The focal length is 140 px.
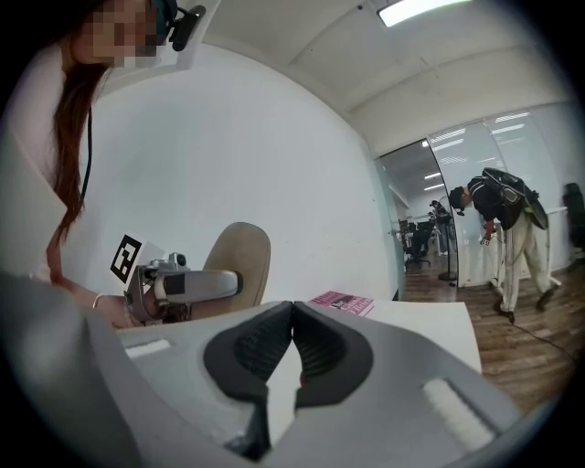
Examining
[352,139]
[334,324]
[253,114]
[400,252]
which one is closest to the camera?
[334,324]

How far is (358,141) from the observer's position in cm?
182.1

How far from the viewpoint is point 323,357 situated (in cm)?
6.5

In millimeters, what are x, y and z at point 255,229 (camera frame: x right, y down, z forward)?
(-52, -5, 185)

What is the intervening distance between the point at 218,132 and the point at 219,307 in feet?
2.123

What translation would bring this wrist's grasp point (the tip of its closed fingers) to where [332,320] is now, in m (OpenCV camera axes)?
(0.031, 0.000, -0.032)

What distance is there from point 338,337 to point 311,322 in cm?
2.6

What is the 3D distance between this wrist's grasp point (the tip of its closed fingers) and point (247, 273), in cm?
6.8

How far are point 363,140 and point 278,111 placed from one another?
82.85 inches

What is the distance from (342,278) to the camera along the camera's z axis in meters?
0.807

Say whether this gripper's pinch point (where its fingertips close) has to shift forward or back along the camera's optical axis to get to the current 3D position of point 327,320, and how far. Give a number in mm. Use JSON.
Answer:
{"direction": "back", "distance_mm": 32}

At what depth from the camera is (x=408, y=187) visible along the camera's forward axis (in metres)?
2.348

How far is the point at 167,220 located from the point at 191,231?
0.263ft

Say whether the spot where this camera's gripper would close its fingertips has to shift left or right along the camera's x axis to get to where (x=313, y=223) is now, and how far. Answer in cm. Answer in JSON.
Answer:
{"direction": "right", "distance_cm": 11.1}

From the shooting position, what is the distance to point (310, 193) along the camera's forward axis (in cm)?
75.7

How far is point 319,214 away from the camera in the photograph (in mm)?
773

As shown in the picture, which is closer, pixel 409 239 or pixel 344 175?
pixel 344 175

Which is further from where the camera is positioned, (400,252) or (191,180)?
(400,252)

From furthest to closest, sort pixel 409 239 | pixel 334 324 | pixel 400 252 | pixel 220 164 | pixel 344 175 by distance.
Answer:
pixel 409 239 > pixel 400 252 > pixel 344 175 > pixel 220 164 > pixel 334 324

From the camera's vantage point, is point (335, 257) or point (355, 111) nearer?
point (335, 257)

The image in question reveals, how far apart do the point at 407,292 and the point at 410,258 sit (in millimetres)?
1498

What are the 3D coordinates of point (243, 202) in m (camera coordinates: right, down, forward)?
(-0.187, -0.116, 0.495)

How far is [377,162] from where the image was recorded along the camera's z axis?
2150 mm

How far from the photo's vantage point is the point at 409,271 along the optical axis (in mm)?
2598

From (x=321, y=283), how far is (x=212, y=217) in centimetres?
57.8

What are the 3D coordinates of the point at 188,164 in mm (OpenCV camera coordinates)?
(-360, -236, 380)

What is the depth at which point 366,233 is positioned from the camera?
1.189m
